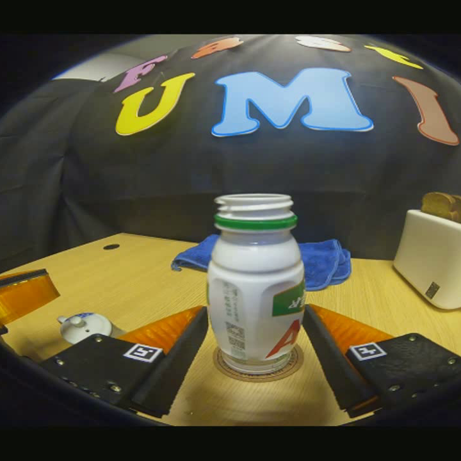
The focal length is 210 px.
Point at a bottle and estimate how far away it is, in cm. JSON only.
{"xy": [257, 266], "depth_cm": 9.9}
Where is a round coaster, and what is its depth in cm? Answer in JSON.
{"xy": [296, 356], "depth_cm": 16.9}
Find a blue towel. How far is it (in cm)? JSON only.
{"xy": [328, 266], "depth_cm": 33.8}
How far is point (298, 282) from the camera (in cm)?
11.0
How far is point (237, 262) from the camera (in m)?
0.10
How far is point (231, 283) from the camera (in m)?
0.10
